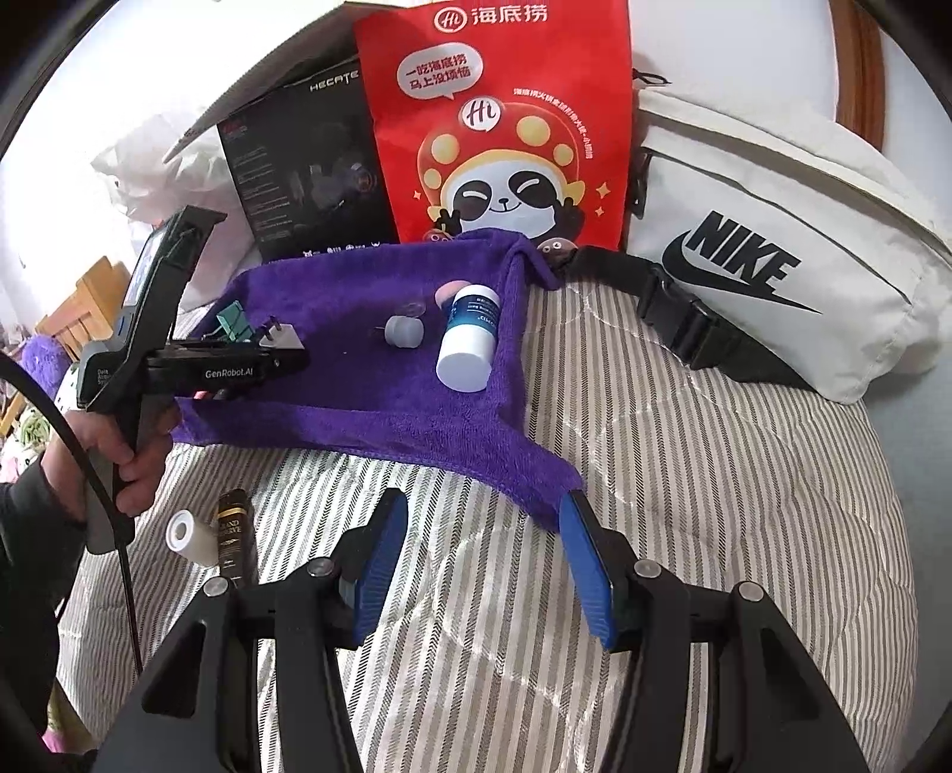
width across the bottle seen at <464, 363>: 3 cm
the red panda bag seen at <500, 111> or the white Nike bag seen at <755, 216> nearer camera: the white Nike bag
